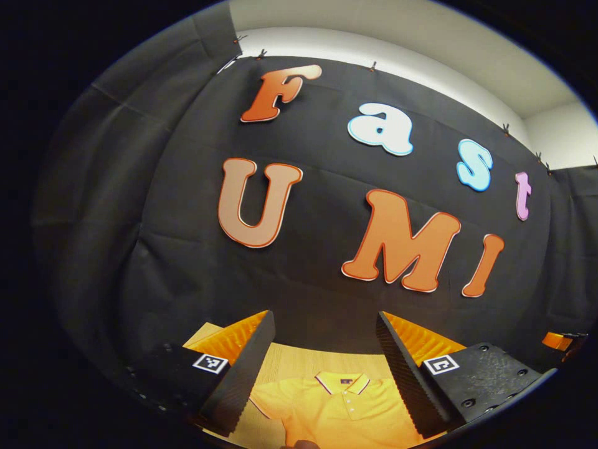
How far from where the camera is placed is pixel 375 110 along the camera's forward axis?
0.623 metres

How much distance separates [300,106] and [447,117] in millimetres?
669

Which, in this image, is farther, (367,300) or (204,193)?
(204,193)

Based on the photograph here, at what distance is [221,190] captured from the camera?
0.702m

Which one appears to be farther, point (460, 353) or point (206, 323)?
point (206, 323)

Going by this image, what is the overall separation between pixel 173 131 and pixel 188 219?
399 mm

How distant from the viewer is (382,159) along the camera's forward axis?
0.608 metres

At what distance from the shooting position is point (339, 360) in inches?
23.16

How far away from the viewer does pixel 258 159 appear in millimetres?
663

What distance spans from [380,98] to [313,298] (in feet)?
3.055

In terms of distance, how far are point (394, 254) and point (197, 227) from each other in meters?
0.701

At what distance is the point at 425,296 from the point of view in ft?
1.932

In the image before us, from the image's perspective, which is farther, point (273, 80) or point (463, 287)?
point (273, 80)

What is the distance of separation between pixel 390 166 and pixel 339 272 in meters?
0.443

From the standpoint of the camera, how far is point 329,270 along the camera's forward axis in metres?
0.614

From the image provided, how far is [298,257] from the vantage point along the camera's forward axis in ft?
2.058

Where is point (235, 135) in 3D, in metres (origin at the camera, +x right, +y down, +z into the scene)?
(-0.261, -0.394, 0.692)

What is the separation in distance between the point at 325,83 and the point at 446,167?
64.4cm

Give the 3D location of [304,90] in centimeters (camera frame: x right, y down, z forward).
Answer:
(-0.4, -62.9, 65.0)

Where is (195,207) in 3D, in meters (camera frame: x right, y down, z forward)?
(-0.385, -0.072, 0.669)

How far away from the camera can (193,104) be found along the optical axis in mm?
593
